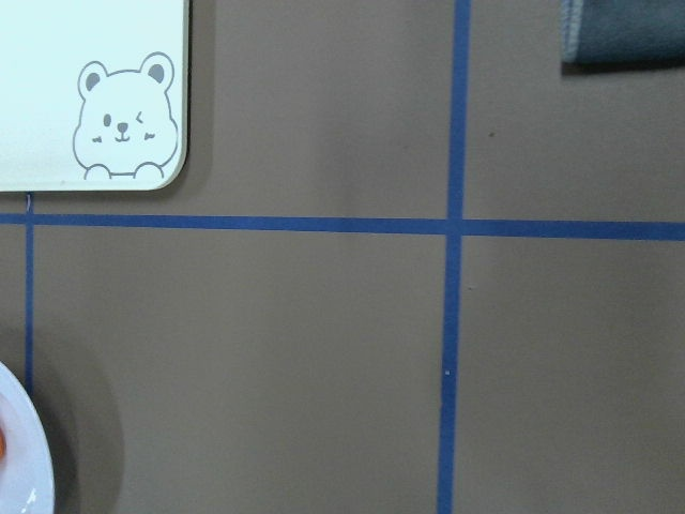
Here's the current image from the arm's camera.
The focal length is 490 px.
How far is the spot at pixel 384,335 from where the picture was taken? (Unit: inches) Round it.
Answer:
13 inches
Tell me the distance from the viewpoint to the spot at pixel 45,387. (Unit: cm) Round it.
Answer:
46 centimeters
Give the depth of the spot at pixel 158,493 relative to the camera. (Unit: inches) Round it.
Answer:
16 inches
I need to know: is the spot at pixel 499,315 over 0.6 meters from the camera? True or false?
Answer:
false
